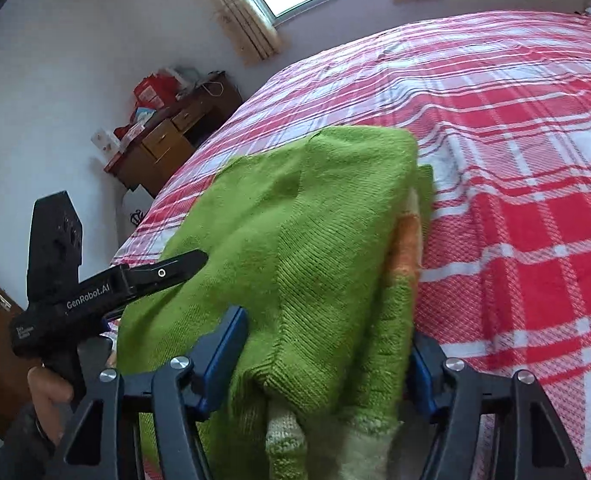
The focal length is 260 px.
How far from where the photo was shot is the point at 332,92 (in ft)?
1.323

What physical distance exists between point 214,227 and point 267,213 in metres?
0.056

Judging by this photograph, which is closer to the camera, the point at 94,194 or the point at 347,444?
the point at 347,444

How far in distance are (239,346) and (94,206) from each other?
2070 millimetres

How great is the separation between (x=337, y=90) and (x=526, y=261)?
0.408 meters

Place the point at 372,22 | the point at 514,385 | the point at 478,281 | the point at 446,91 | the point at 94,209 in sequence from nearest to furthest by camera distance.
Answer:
the point at 514,385, the point at 478,281, the point at 446,91, the point at 372,22, the point at 94,209

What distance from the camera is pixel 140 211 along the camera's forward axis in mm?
1724

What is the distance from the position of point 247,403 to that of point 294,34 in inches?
87.57

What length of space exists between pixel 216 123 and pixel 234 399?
7.393ft

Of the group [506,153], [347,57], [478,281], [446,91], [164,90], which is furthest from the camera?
[164,90]

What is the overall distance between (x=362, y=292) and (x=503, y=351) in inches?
2.56

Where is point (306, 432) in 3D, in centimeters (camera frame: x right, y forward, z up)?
(0.3, 7.2, -6.5)

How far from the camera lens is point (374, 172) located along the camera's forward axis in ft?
0.412

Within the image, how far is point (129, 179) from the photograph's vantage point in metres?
1.633

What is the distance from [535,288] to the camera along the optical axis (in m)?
0.080

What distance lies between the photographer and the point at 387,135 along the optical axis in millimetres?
146

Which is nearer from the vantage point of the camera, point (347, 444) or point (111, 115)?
point (347, 444)

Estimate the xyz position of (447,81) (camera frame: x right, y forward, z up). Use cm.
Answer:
(18.0, 23.8, 19.5)

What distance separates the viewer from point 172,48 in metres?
1.788

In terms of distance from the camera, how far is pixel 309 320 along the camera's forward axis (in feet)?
0.299

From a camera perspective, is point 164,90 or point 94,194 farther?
point 164,90

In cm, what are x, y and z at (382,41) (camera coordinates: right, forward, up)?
(25.3, 60.5, 61.3)

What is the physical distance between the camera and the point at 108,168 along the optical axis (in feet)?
5.101
